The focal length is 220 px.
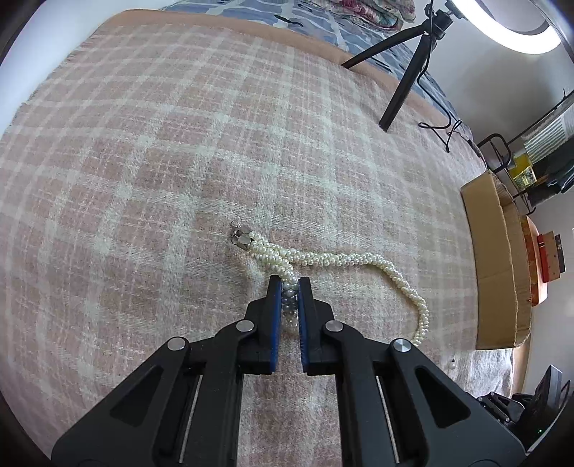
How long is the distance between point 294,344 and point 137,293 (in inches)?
3.82

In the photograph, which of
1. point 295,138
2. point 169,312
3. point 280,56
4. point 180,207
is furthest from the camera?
point 280,56

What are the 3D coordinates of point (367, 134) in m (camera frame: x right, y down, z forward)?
(0.088, -0.103, 0.220)

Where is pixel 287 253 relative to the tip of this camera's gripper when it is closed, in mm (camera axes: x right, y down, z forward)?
(0, -18, 8)

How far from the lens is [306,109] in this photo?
19.8 cm

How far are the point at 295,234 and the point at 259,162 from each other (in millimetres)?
59

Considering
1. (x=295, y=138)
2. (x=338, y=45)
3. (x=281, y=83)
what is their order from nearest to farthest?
(x=295, y=138) < (x=281, y=83) < (x=338, y=45)

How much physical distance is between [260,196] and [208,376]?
116 mm

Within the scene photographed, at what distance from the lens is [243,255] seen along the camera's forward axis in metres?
0.129

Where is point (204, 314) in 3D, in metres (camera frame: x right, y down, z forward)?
(-0.046, 0.049, 0.110)

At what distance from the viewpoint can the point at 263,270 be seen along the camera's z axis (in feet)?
0.426

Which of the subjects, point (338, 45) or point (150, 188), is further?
point (338, 45)

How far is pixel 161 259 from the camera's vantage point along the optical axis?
11.1 centimetres

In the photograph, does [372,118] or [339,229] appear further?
[372,118]

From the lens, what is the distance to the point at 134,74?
143mm

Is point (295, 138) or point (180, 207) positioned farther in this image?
point (295, 138)

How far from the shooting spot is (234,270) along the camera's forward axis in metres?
0.124

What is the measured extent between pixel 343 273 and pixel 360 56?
32.3 cm

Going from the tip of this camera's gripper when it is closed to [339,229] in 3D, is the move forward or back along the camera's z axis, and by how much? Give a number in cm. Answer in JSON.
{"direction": "forward", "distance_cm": 3.0}

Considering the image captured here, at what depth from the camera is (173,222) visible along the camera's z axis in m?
0.120

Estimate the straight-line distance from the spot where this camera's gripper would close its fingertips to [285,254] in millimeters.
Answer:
19

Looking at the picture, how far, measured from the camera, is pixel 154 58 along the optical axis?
0.159m

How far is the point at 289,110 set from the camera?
0.188m

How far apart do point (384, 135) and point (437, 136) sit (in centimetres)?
18.9

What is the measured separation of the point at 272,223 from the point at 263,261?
1.04 inches

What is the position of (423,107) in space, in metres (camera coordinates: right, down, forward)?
(0.279, -0.245, 0.346)

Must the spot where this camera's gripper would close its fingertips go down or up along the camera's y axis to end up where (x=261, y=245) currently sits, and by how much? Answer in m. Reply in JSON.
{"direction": "up", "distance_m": 0.024}
